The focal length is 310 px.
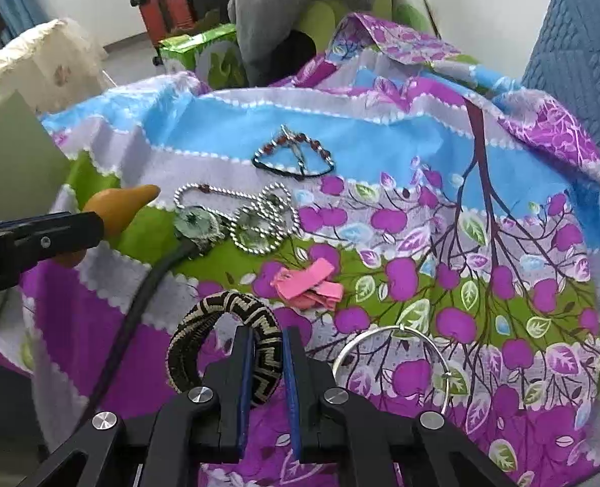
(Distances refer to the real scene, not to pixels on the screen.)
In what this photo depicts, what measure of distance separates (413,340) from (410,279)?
0.117 ft

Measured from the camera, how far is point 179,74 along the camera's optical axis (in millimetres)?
311

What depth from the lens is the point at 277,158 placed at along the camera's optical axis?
0.739 feet

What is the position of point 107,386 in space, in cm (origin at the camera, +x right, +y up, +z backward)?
(-10.4, -7.9, -13.4)

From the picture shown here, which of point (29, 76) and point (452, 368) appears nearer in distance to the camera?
point (452, 368)

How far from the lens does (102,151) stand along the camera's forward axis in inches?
9.33

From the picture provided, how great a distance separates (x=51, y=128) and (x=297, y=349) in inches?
17.44

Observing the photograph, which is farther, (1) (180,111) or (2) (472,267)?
(1) (180,111)

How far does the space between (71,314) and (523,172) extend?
1.141 ft

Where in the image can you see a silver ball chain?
(262,216)

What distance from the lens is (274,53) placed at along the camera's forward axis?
0.518 m

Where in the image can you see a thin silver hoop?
(399, 363)

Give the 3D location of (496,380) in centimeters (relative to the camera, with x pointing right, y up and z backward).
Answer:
(11.3, -7.4, -13.6)

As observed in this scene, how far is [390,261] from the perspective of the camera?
7.02 inches

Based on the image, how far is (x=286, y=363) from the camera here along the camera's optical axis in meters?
0.099

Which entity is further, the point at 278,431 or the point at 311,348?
the point at 311,348

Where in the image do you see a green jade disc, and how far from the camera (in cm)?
(193, 224), 18.2 cm

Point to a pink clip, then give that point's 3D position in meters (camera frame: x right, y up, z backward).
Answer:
[310, 284], at (0.005, -0.021, -0.157)

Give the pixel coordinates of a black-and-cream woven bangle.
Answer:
(262, 327)

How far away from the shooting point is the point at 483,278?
6.75 inches

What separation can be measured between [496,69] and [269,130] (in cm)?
41.5

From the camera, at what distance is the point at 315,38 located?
1.532 ft
